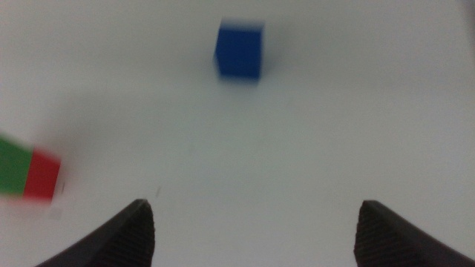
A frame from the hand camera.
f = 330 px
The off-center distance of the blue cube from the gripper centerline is 4 millimeters left.
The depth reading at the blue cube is 366 millimeters.
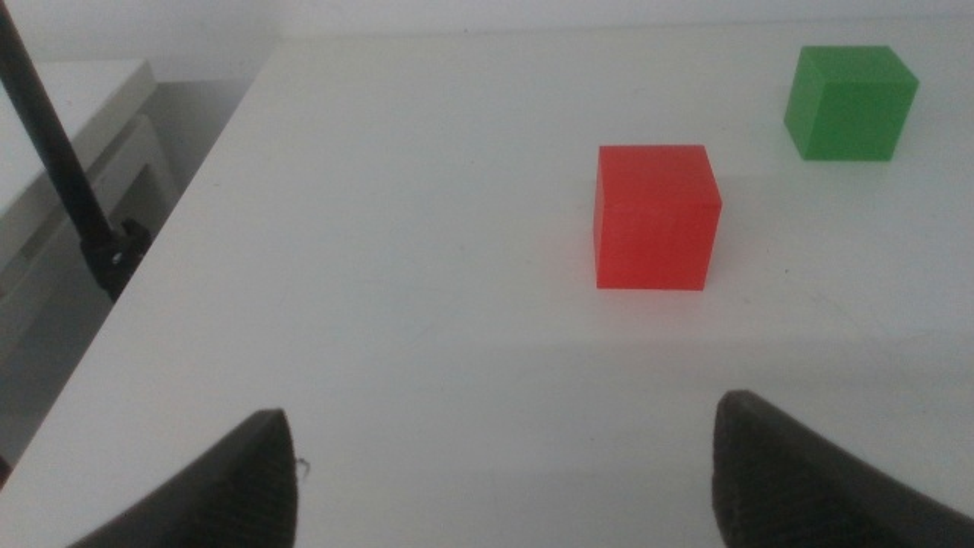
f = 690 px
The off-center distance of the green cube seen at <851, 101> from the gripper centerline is 195 millimeters right.
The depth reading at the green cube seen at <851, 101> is 378 millimeters.
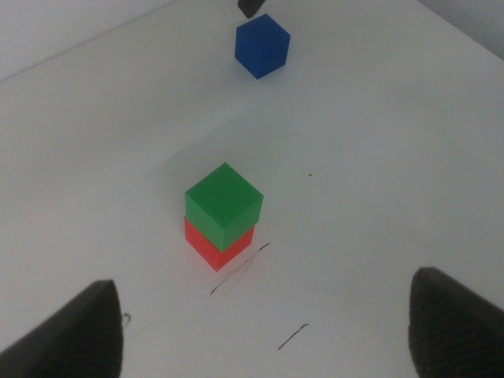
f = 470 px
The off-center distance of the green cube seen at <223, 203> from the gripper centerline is 30 millimeters left.
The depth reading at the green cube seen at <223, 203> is 414 millimeters.
